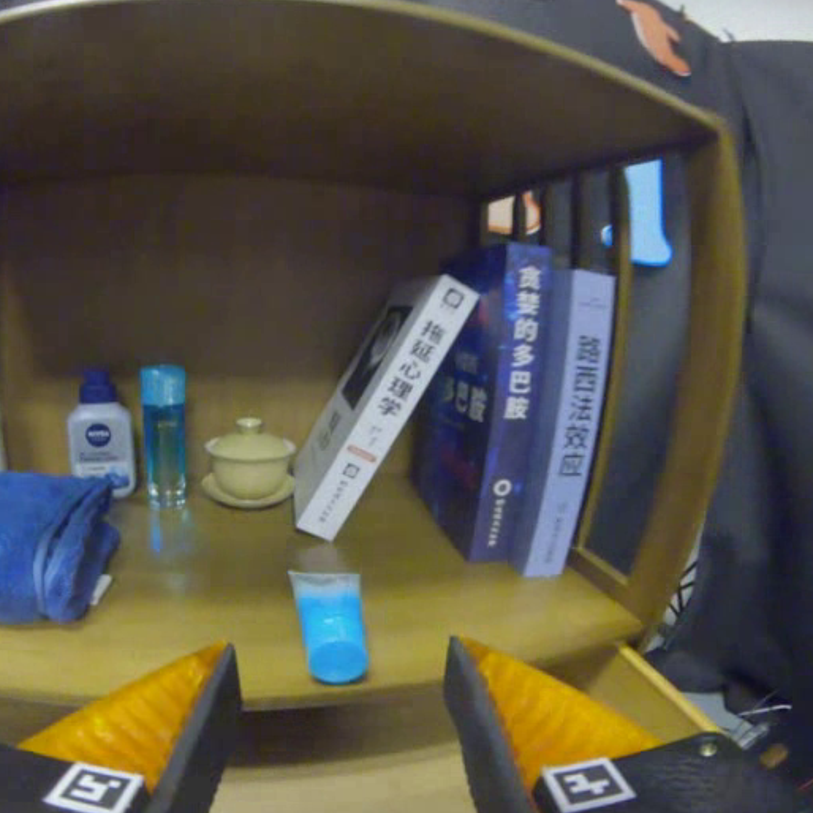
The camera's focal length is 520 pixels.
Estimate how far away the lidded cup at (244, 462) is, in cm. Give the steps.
Real span ≈ 7.4 cm
Opposite edges: (207, 461), (291, 465)
Apparent span = √((291 − 207)² + (465 − 461)²) = 84 px
Depth = focal length × real span / apparent span = 520 × 7.4 / 84 = 45.8 cm
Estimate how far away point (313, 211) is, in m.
0.471
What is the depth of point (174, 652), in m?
0.254
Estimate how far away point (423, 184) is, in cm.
44.6
